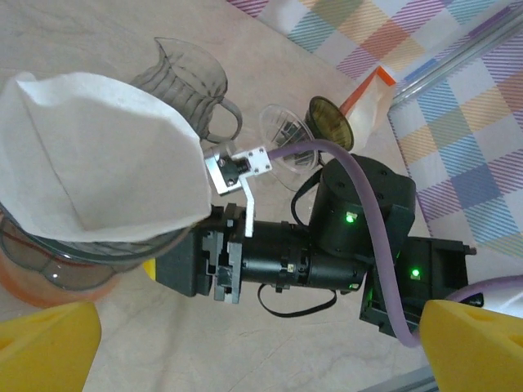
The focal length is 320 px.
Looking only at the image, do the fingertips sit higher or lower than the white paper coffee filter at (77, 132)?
lower

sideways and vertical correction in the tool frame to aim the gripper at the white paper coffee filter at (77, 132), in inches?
3.8 in to the left / 1.1 in up

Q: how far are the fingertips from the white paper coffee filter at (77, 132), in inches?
~5.5 in

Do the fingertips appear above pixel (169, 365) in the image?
yes

